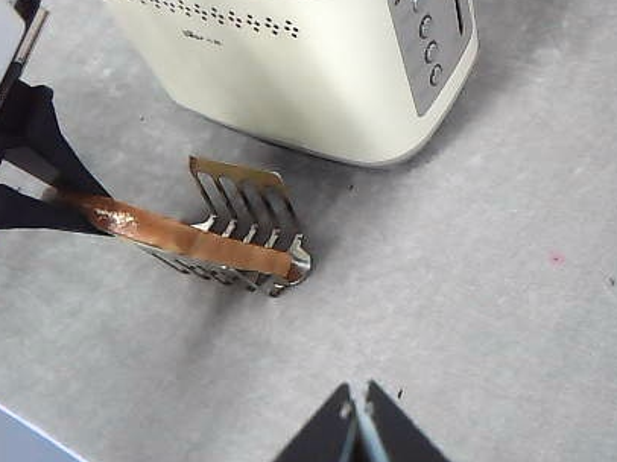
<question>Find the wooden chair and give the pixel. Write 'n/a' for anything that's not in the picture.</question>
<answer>n/a</answer>
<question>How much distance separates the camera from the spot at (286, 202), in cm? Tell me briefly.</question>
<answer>The spot at (286, 202) is at a depth of 46 cm.</answer>
